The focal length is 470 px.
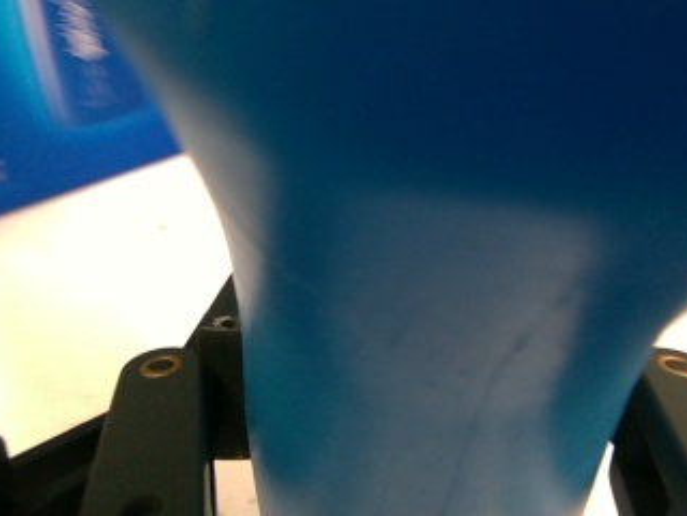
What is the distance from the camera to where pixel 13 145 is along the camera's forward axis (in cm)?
30.1

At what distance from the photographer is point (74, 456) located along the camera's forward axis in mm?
67

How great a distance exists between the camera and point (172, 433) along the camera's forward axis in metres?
0.06

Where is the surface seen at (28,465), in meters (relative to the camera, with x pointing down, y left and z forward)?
(0.028, 0.042, 0.063)

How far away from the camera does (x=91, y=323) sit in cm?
25.0

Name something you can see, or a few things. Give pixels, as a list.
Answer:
- blue bottle (451,267)

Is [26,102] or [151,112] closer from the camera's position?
[26,102]

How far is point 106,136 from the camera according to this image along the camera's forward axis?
1.113 ft

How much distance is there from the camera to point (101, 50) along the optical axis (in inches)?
12.20

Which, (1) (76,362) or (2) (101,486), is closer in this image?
(2) (101,486)

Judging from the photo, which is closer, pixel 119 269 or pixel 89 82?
pixel 119 269

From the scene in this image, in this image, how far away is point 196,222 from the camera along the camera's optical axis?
322mm

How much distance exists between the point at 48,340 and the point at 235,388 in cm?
20.6

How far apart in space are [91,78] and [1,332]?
0.17m

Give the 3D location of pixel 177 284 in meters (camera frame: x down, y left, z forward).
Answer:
(0.016, 0.098, 0.275)

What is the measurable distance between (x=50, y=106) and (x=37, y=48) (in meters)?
0.04

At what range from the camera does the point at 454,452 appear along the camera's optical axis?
6.6cm

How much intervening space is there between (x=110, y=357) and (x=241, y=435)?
0.591 ft
